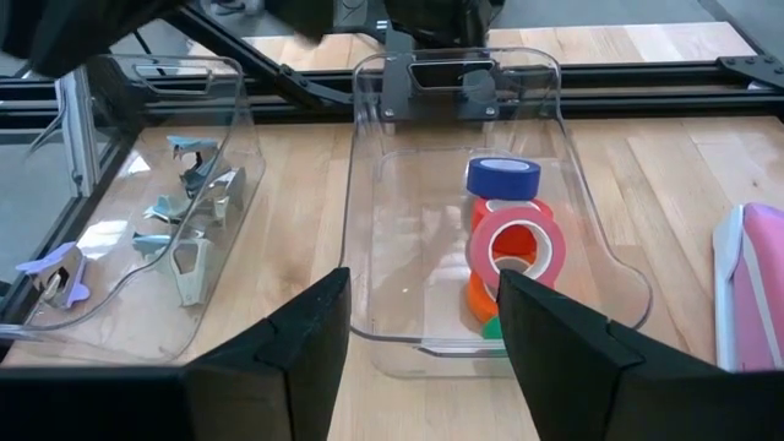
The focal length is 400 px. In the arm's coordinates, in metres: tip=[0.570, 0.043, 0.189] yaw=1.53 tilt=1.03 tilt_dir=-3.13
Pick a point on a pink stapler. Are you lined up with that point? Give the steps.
Pink stapler: at (750, 232)
Where the gripper would land if lowered straight down: (427, 429)
Error right in the image ≈ 0.243 m
Error up in the image ≈ 0.120 m
Image right, in the arm's axes = (cos(yaw), sin(yaw)) = (cos(1.53), sin(1.53)) = (0.041, 0.999)
Image up, in the arm's axes = (-sin(yaw), cos(yaw)) = (-0.999, 0.041)
Move = error right × image right + error up × image up = 0.243 × (0.041, 0.999) + 0.120 × (-0.999, 0.041) = (-0.110, 0.248) m
Target = tip + move = (0.570, 0.043) + (-0.110, 0.248) = (0.460, 0.291) m
Distance to move = √((-0.110)² + 0.248²) = 0.271 m
Lined up (within 0.02 m)? 0.271 ≥ 0.02, so no
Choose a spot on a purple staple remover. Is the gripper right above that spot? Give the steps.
Purple staple remover: at (55, 271)
Where the gripper would land if lowered straight down: (427, 429)
Error right in the image ≈ -0.296 m
Error up in the image ≈ 0.111 m
Image right, in the arm's axes = (cos(yaw), sin(yaw)) = (cos(1.53), sin(1.53)) = (0.041, 0.999)
Image up, in the arm's axes = (-sin(yaw), cos(yaw)) = (-0.999, 0.041)
Move = error right × image right + error up × image up = -0.296 × (0.041, 0.999) + 0.111 × (-0.999, 0.041) = (-0.123, -0.291) m
Target = tip + move = (0.570, 0.043) + (-0.123, -0.291) = (0.447, -0.248) m
Distance to move = √((-0.123)² + (-0.291)²) = 0.316 m
Lined up (within 0.02 m)? 0.316 ≥ 0.02, so no
